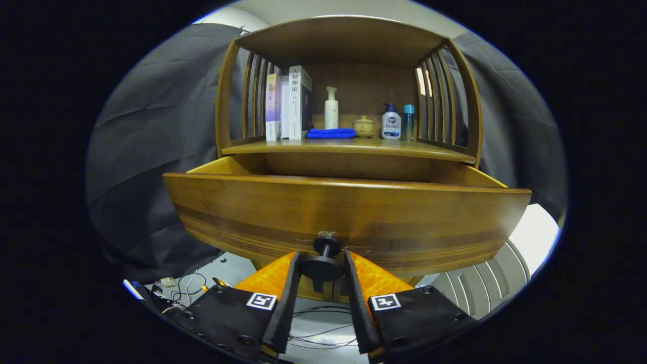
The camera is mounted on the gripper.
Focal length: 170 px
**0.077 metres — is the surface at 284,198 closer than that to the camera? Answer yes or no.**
no

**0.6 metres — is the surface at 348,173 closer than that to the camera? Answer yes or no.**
yes

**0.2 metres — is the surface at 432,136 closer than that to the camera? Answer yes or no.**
no

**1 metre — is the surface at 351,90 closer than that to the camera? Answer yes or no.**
yes

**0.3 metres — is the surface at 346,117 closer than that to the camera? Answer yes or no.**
no

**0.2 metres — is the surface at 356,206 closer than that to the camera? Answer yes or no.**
yes

